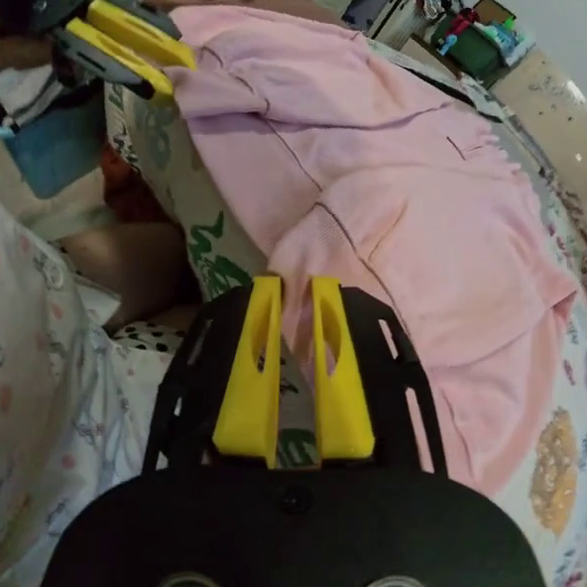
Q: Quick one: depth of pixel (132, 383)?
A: Pixel (132, 383) sits about 27.9 centimeters away.
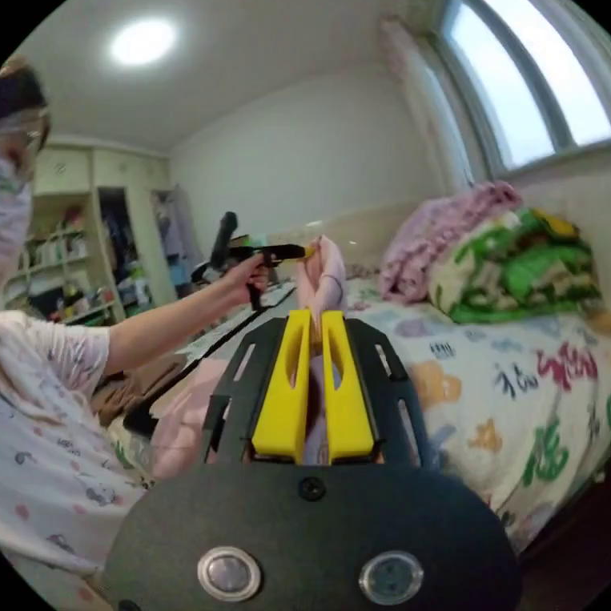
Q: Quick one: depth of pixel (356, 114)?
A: Pixel (356, 114) sits about 212.2 centimeters away.
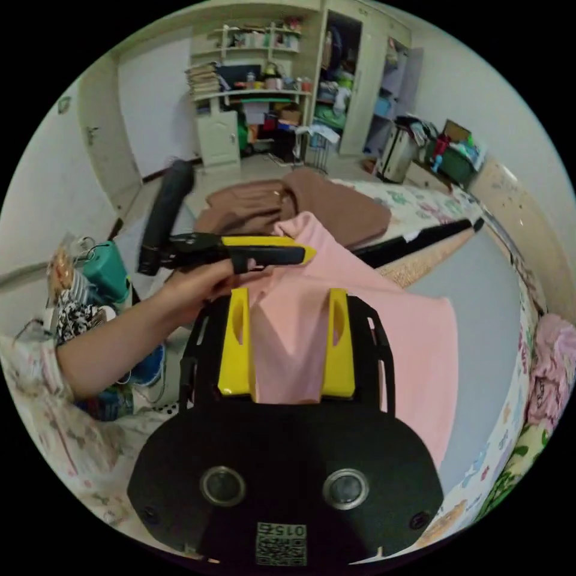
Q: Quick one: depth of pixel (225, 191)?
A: Pixel (225, 191) sits about 40.0 centimeters away.
